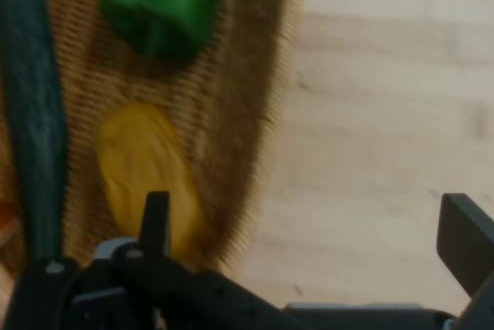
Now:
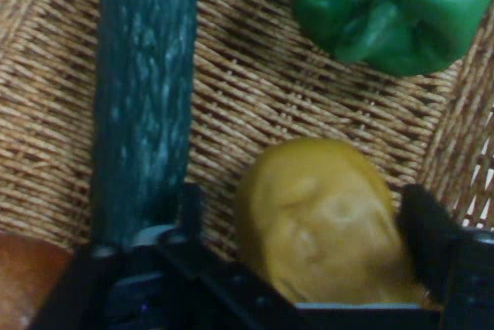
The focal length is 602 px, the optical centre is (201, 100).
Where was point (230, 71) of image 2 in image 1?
[92, 77]
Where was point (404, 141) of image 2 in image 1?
[200, 97]
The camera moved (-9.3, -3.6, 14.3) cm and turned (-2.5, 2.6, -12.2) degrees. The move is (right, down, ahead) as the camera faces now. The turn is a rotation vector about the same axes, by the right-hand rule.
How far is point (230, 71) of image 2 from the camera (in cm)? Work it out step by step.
Match in image 1: (92, 77)
Lens distortion: small
Corrected for the turn = (92, 77) rotated by (2.5, -2.6, 12.2) degrees = (74, 25)
Parallax in x = 74 - 230 = -156 px
Pixels from centre = 74 - 201 = -127 px
Depth = (focal length * move right - pixels from centre * move ahead) / parallax = (602 * (-9.3) - (-127) * 14.3) / (-156) = (-5598.6 - (-1816.1)) / (-156) = -3782.5 / (-156) = 24.2 cm
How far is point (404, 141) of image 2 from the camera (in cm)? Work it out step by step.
Match in image 1: (200, 97)
Lens distortion: small
Corrected for the turn = (200, 97) rotated by (2.5, -2.6, 12.2) degrees = (176, 68)
Parallax in x = 176 - 404 = -228 px
Pixels from centre = 176 - 201 = -25 px
Depth = (focal length * move right - pixels from centre * move ahead) / parallax = (602 * (-9.3) - (-25) * 14.3) / (-228) = (-5598.6 - (-357.5)) / (-228) = -5241.1 / (-228) = 23.0 cm
